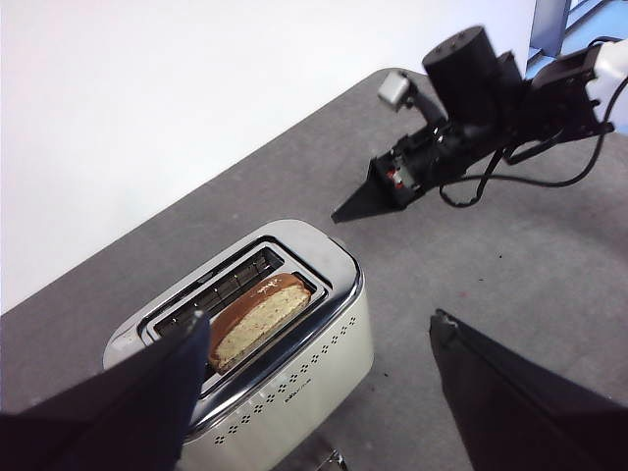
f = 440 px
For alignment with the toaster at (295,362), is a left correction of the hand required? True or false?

True.

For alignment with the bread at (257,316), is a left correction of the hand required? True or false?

True.

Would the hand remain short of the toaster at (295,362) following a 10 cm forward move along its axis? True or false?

True.

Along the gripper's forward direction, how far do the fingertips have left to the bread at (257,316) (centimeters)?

22.5 cm.

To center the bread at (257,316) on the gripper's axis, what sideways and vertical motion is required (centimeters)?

5.6 cm to the left, 13.0 cm down.

